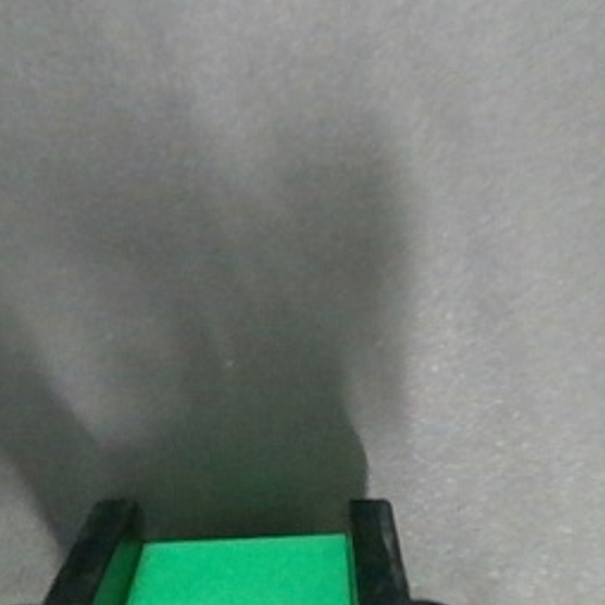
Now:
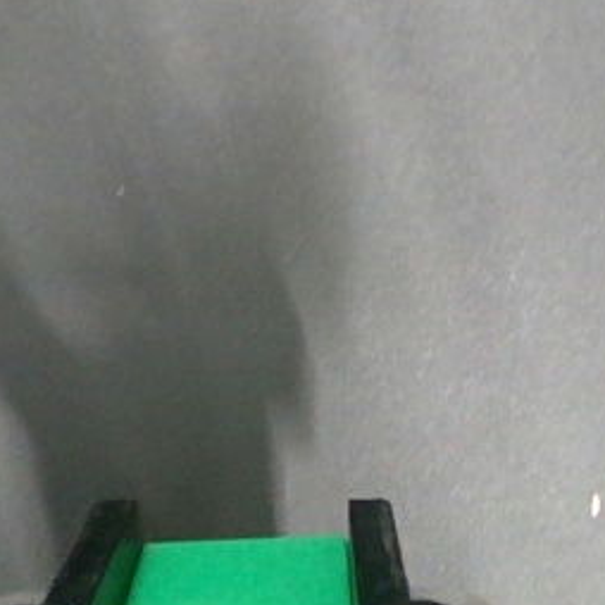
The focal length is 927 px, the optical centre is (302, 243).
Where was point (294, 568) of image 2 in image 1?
moved
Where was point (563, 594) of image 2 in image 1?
out of view
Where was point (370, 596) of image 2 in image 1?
on the gripper
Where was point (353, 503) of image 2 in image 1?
on the gripper
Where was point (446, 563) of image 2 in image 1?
out of view
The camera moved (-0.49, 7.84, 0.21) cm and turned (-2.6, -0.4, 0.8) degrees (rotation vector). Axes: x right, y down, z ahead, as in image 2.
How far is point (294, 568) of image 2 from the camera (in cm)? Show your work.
In image 1: it moved, so can't triangulate
Depth ≈ 13.9 cm
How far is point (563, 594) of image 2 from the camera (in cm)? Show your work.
In image 1: out of view, so can't triangulate
Depth ≈ 19.9 cm
